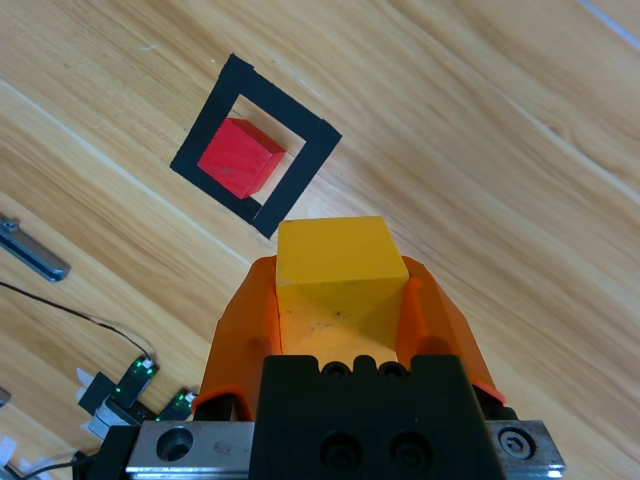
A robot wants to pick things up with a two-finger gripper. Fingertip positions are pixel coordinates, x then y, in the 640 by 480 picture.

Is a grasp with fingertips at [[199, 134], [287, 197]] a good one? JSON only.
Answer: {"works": true}

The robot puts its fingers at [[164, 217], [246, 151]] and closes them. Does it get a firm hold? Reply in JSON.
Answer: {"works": false, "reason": "finger_hits_object"}

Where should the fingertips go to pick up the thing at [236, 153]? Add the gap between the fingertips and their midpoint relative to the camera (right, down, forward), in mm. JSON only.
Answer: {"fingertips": [[241, 93], [260, 216]], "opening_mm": 88, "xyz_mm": [-49, -66, 283]}

